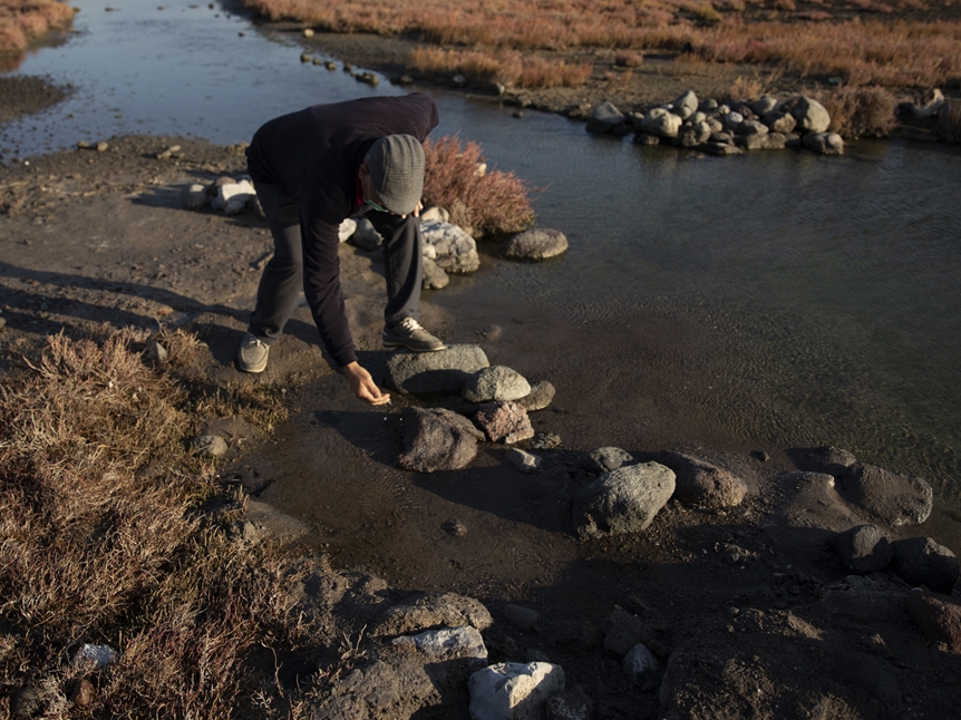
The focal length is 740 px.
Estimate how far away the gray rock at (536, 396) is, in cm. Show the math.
Endpoints: (552, 384), (526, 410)
Physical size ≈ 23.1 cm
Size in pixels = sqrt((552 - 526)^2 + (410 - 384)^2) = 37 px
Depth = focal length * physical size / size in pixels = 740 * 23.1 / 37 = 462.0 cm
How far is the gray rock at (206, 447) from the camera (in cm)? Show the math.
Endpoints: (189, 446), (227, 446)
Physical size ≈ 20.5 cm
Size in pixels = 227 - 189 = 38 px
Depth = focal length * physical size / size in pixels = 740 * 20.5 / 38 = 399.2 cm
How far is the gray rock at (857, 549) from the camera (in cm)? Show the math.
Endpoints: (841, 559), (889, 538)
Physical size ≈ 23.5 cm
Size in pixels = sqrt((889 - 841)^2 + (559 - 538)^2) = 52 px
Depth = focal length * physical size / size in pixels = 740 * 23.5 / 52 = 334.4 cm
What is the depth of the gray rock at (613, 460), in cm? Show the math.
Endpoints: (588, 454), (633, 461)
Physical size ≈ 24.4 cm
Size in pixels = sqrt((633 - 588)^2 + (461 - 454)^2) = 46 px
Depth = focal length * physical size / size in pixels = 740 * 24.4 / 46 = 392.5 cm
